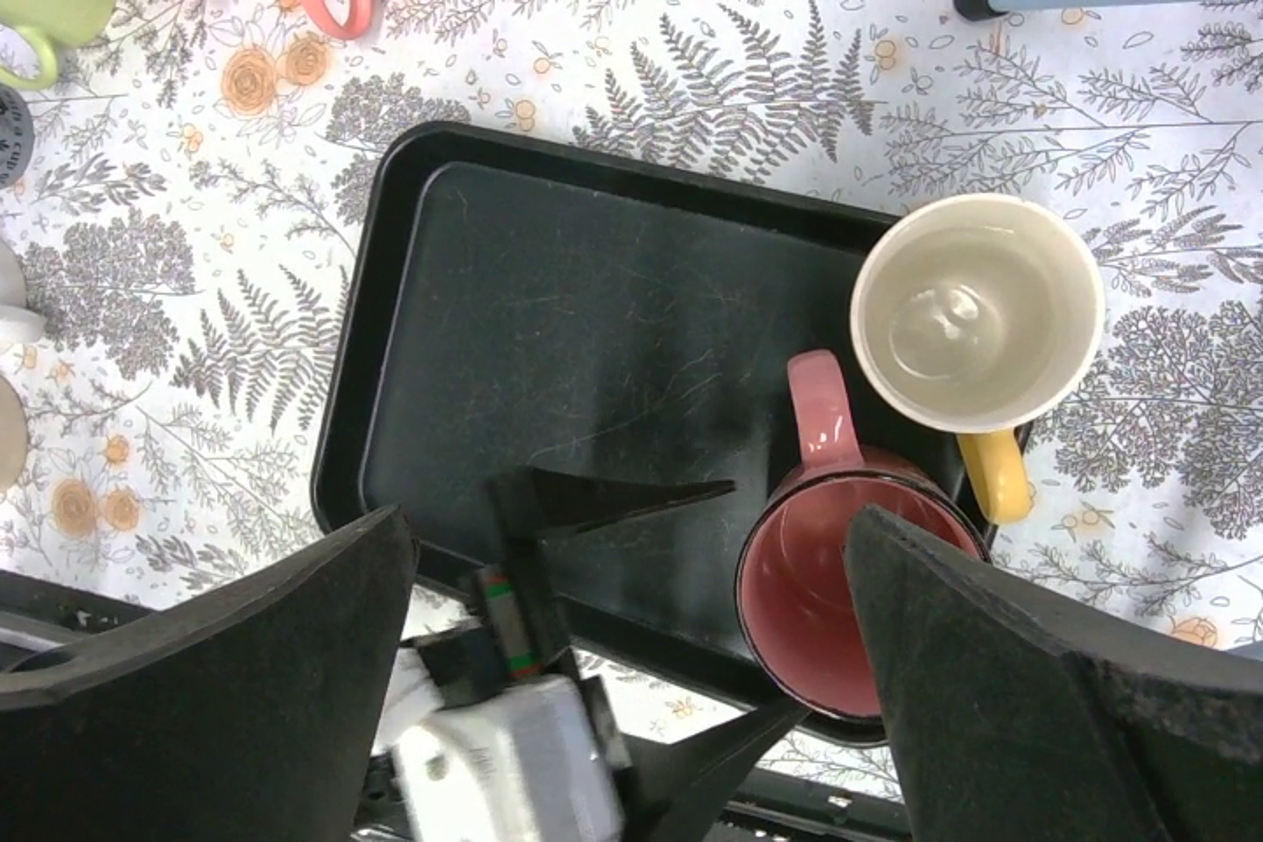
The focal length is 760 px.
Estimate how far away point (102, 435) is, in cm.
49.4
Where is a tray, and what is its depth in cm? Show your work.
Location: (595, 290)
Edges: (617, 658), (720, 181)
Span in the image = √((720 - 617)² + (658 - 181)²) = 488 px
Physical span ≈ 23.9 cm
Depth = focal length × physical span / span in the image = 760 × 23.9 / 488 = 37.2 cm
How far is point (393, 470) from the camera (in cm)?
43.6
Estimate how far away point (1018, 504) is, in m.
0.264
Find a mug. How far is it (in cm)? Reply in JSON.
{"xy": [977, 293], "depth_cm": 32.8}
